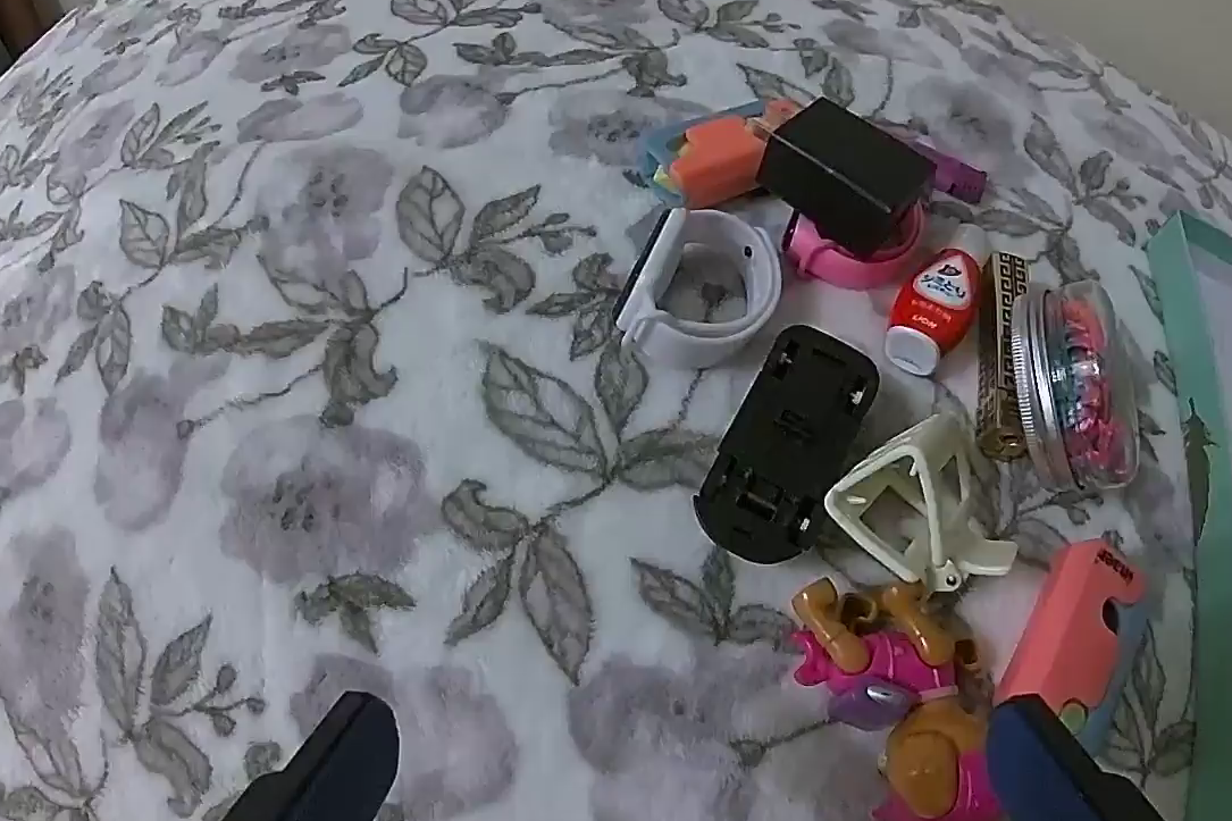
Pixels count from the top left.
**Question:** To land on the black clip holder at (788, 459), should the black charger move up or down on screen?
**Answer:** down

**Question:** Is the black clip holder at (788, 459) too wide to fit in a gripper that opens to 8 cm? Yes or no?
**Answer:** no

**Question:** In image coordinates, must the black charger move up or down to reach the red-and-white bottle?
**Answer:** down

